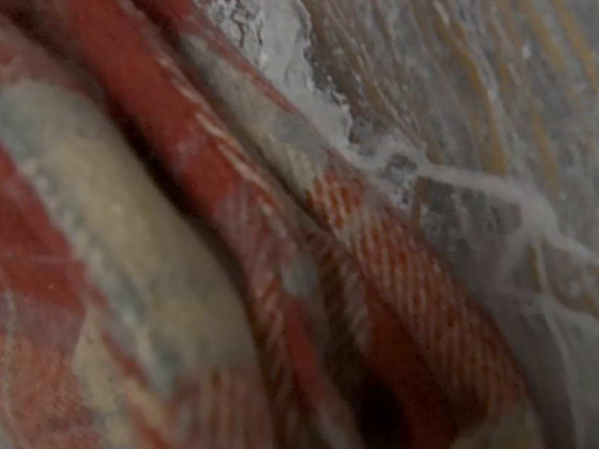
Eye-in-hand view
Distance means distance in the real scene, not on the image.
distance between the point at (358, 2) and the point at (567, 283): 2.3 inches
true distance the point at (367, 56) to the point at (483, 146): 1.1 inches
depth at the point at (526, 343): 3.1 inches
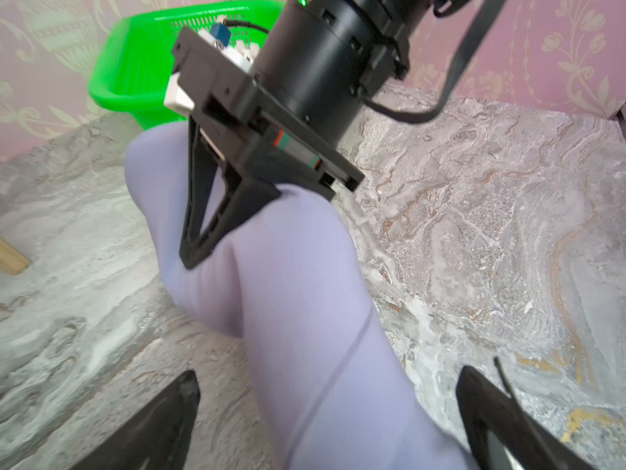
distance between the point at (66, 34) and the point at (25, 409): 17.9 inches
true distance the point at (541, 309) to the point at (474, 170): 6.4 inches
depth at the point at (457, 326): 7.2 inches
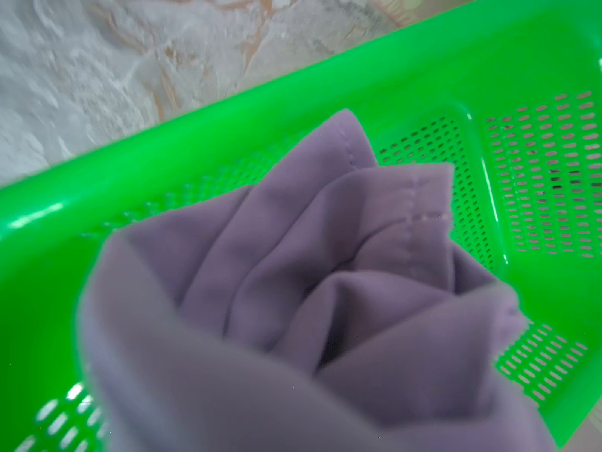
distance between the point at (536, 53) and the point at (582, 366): 8.4 inches
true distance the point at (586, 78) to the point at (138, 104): 11.4 inches
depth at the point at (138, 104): 6.5 inches
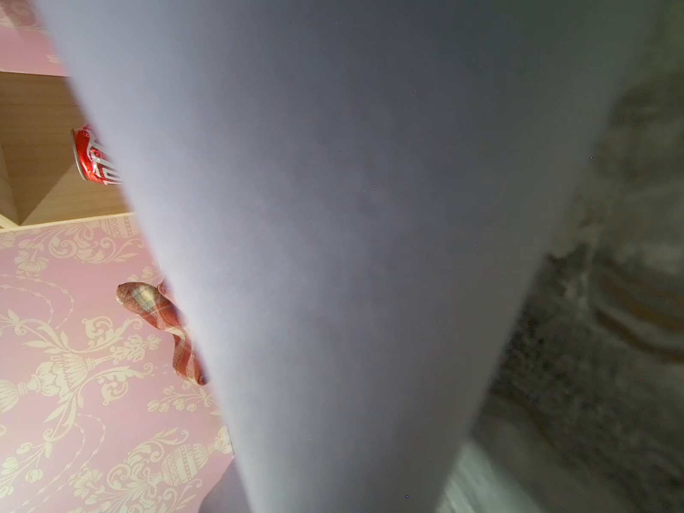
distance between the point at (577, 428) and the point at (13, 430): 34.5 inches
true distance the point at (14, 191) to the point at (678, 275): 22.7 inches
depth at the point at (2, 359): 21.6 inches
